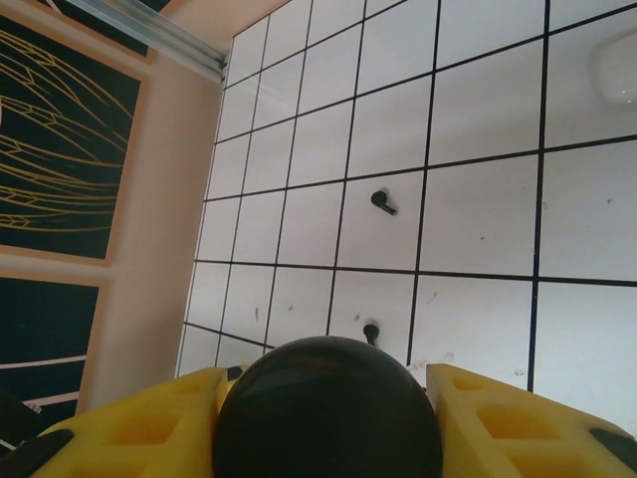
1. Which direction, left or right, in the image should the tile located at (479, 229) be carried to place it onto the small black earbud located at (379, 198)?
left
2. In this photo, which edge of the small black earbud located at (379, 198) faces toward the tile located at (479, 229): right or left?
right
